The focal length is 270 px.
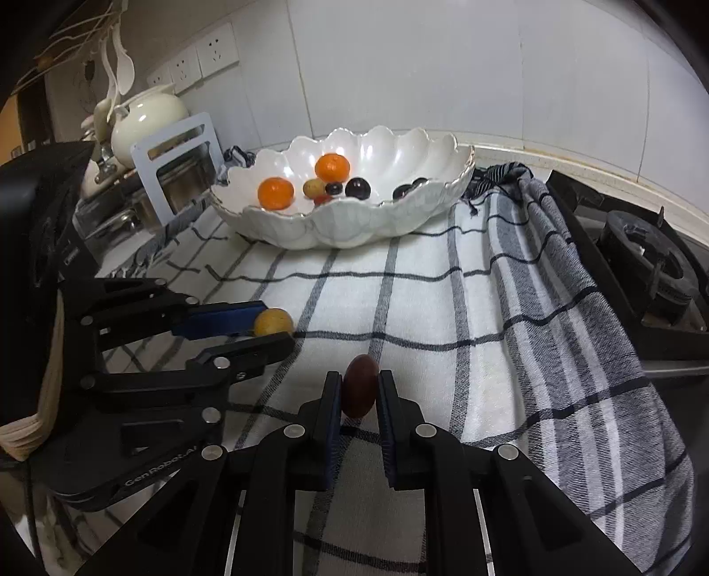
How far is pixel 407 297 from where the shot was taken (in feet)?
0.625

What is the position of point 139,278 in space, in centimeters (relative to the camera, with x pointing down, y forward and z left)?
(-1.5, 12.3, 12.9)

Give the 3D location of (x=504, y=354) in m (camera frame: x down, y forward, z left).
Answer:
(0.030, 0.145, -0.088)

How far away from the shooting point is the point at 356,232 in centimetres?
19.2

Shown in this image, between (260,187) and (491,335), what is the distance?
291 millimetres

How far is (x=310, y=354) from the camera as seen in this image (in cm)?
16.8

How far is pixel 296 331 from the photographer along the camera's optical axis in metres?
0.183

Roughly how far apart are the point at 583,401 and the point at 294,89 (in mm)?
509

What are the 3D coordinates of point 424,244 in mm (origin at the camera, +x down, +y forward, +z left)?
(-53, 233, -58)

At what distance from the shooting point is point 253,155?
0.416m

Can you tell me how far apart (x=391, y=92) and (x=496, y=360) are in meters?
0.383

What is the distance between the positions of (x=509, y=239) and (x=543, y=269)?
4.7cm

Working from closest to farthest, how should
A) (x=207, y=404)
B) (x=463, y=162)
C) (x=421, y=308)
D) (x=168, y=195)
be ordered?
1. (x=207, y=404)
2. (x=421, y=308)
3. (x=463, y=162)
4. (x=168, y=195)

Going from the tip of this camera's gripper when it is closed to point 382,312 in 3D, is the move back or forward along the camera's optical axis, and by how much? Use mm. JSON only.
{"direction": "forward", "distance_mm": 55}

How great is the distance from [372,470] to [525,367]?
9.6 cm

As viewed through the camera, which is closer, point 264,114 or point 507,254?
point 507,254

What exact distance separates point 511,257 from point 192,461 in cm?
22.6

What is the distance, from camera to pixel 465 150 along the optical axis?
0.776 feet

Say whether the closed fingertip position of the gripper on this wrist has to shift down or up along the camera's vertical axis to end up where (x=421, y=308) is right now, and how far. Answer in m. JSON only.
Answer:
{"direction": "up", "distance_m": 0.034}

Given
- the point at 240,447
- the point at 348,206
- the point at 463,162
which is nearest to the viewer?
the point at 240,447

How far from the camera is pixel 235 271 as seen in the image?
244mm

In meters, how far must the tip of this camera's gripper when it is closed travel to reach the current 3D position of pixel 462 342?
0.068

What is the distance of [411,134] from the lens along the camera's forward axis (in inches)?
12.62

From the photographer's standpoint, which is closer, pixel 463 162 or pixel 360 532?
pixel 360 532

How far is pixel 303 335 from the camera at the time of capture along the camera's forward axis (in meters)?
0.179

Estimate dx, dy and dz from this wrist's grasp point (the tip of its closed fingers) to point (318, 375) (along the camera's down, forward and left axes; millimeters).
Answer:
(5, 27, 25)
